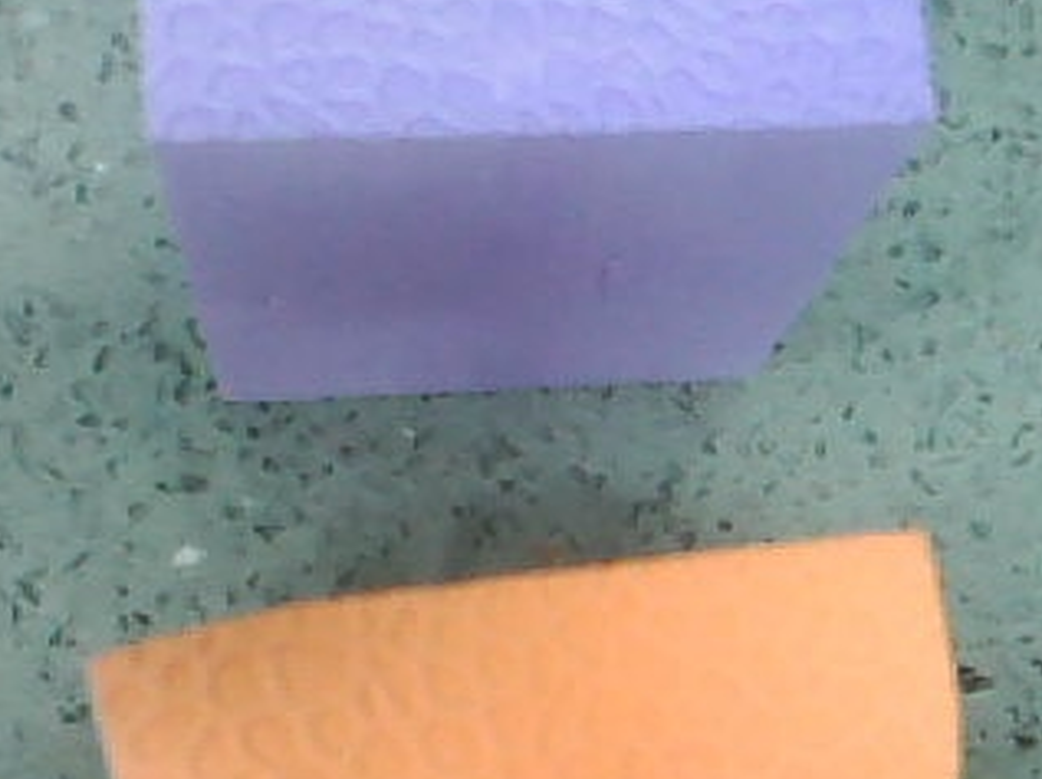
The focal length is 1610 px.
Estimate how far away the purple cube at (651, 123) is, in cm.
12.0
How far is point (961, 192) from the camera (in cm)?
18.9
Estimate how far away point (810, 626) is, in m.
0.112
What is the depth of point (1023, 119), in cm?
19.2
